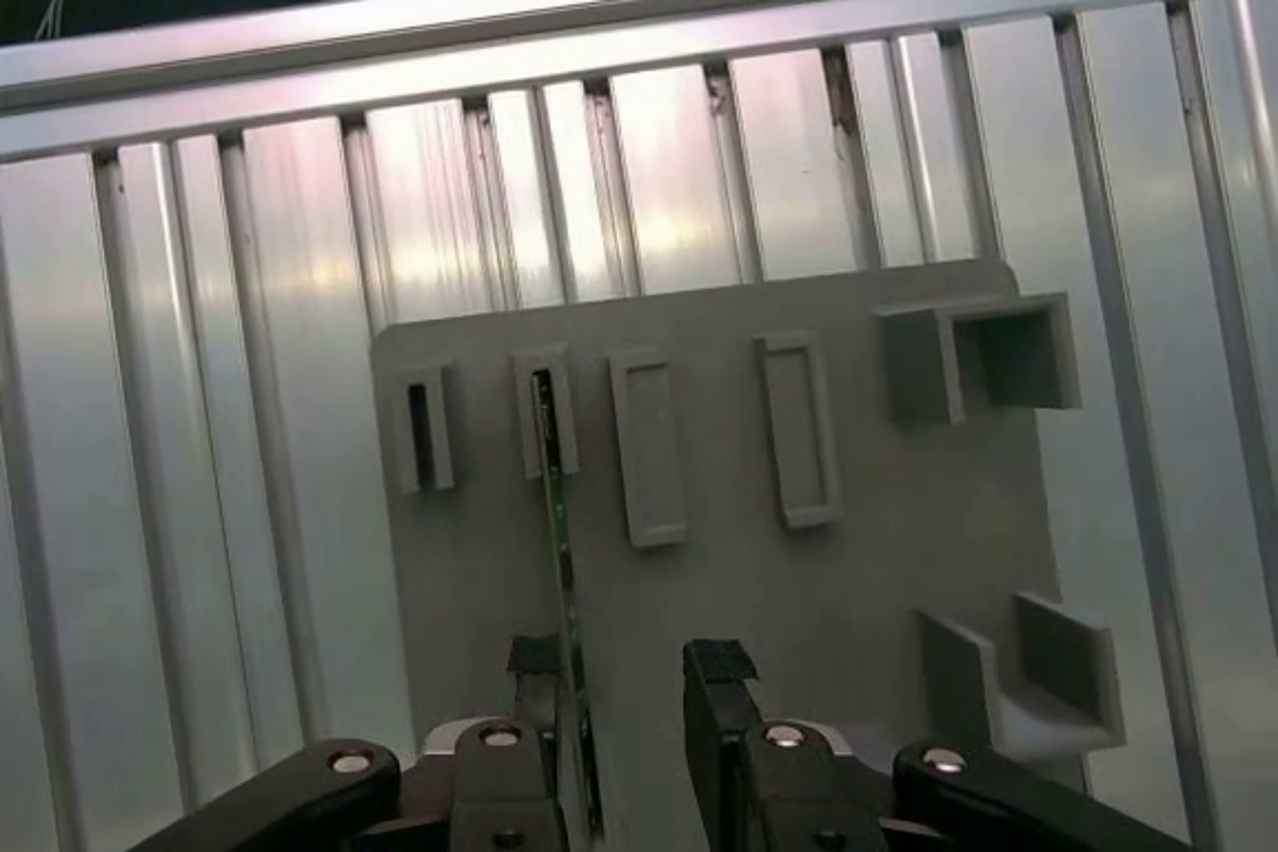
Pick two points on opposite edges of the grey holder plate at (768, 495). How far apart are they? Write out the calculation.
Physical span ≈ 20.5 cm
Edges: (403, 603), (1046, 526)
Apparent span = √((1046 − 403)² + (603 − 526)²) = 648 px
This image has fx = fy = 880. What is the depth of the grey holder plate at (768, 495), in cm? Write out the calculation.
Distance = focal length × physical span ÷ apparent span = 880 × 20.5 ÷ 648 = 27.8 cm
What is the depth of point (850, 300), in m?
0.278
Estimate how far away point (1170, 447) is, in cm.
28.7
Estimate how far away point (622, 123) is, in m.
0.286
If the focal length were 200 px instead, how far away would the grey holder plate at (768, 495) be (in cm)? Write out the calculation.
Distance = focal length × physical span ÷ apparent span = 200 × 20.5 ÷ 648 = 6.3 cm
